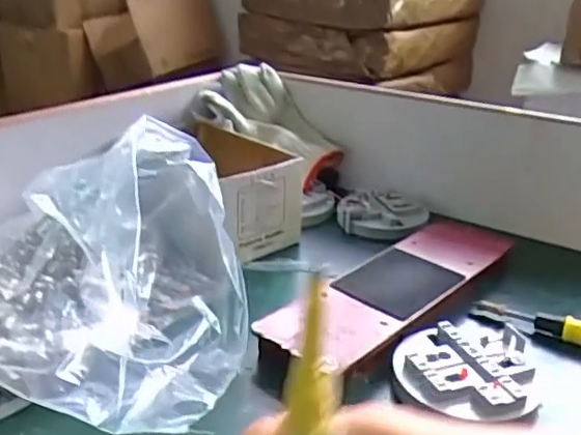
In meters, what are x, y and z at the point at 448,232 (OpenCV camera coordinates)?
(0.166, 0.016, 0.653)

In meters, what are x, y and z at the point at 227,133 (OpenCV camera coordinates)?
(-0.073, -0.098, 0.725)

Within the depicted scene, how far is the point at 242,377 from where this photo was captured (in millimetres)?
463

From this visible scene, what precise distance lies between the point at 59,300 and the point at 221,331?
0.138 metres

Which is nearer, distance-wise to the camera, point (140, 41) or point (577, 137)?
point (577, 137)

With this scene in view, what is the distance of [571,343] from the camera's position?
0.509m

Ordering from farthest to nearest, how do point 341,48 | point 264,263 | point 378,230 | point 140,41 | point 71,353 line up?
point 140,41 > point 341,48 > point 378,230 > point 264,263 > point 71,353

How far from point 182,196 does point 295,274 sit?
14.3cm

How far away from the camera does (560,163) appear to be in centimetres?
67.7

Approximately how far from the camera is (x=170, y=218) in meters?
0.559

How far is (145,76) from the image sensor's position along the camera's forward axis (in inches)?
91.50

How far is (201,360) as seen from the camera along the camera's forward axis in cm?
45.3

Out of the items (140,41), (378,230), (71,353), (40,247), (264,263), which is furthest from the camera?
(140,41)

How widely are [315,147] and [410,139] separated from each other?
0.534ft

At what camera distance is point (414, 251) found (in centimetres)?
59.8

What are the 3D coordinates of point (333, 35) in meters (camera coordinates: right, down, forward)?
(0.102, -0.430, 1.473)

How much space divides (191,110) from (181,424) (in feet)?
1.413

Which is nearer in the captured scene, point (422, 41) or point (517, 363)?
point (517, 363)

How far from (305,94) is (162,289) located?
0.394m

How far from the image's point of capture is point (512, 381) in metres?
0.433

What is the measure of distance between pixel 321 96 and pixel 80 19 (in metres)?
1.704

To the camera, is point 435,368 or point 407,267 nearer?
point 435,368

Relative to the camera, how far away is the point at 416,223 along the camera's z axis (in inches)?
27.44
